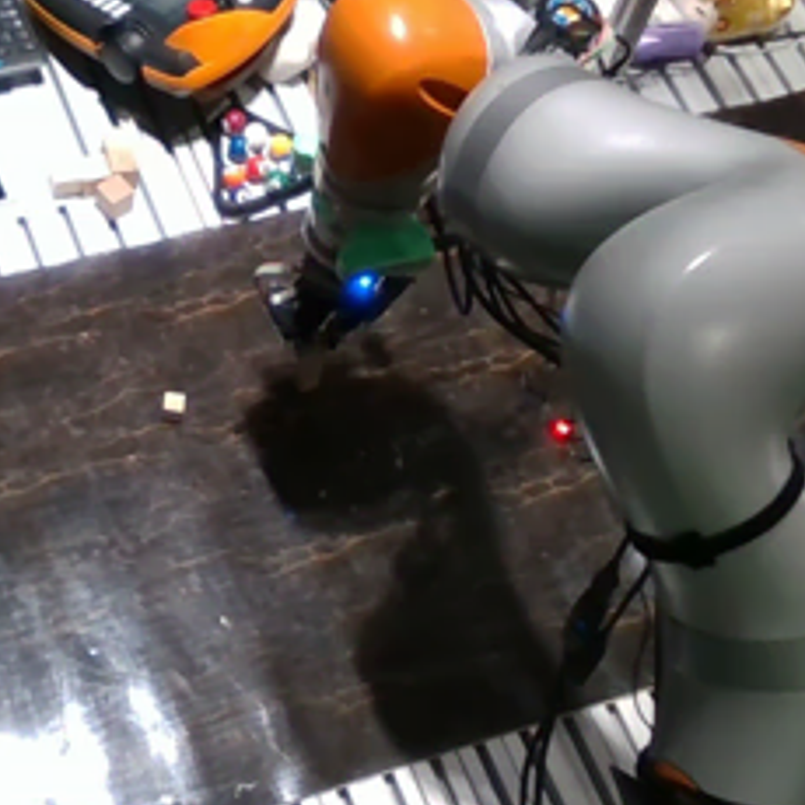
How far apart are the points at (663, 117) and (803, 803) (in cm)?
41.7
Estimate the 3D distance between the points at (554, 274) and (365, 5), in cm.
26.1
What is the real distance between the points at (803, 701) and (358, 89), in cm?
52.3
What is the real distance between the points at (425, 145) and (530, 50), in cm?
10.0
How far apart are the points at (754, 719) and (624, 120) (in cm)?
36.6
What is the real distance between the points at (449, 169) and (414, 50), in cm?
12.1
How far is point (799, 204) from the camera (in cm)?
84.3
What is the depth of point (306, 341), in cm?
148.3
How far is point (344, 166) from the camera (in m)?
1.219
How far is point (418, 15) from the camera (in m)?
1.110
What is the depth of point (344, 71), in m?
1.139
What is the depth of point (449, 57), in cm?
111.6
